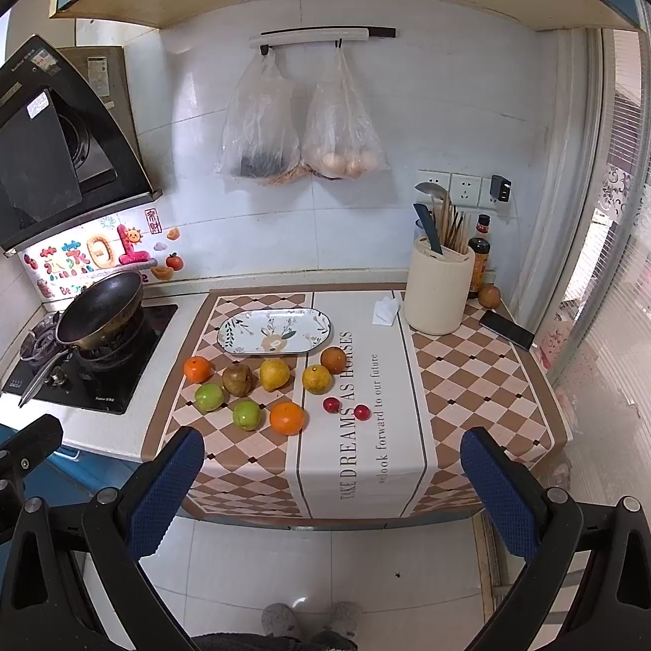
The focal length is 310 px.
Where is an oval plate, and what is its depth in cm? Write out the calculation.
Location: (296, 331)
Opposite edges: (218, 334), (330, 329)
Span in pixels = √((330 − 218)² + (334 − 329)²) = 112 px
True span ≈ 27.8 cm
Distance = focal length × true span / span in pixels = 310 × 27.8 / 112 = 76.9 cm
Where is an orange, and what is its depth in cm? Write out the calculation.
Location: (285, 416)
Opposite edges: (270, 414), (303, 421)
Span in pixels = √((303 − 270)² + (421 − 414)²) = 34 px
True span ≈ 6.3 cm
Distance = focal length × true span / span in pixels = 310 × 6.3 / 34 = 57.4 cm
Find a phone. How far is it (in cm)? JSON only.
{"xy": [494, 322], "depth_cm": 74.5}
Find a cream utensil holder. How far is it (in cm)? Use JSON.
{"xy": [438, 283], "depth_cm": 63.5}
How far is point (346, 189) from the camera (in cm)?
71.3
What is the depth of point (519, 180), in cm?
65.0
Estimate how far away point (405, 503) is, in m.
0.610
